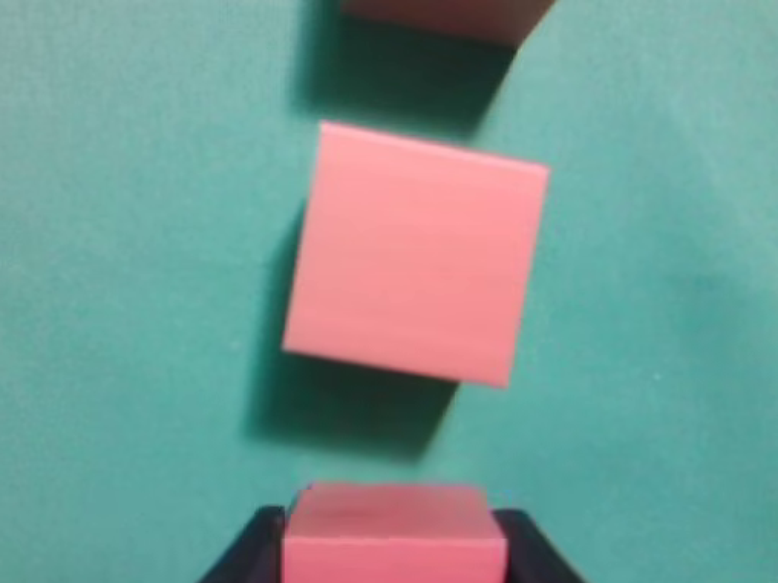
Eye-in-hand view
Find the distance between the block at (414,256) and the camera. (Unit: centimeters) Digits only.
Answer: 9.8
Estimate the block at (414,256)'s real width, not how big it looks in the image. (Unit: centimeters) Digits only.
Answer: 3.0
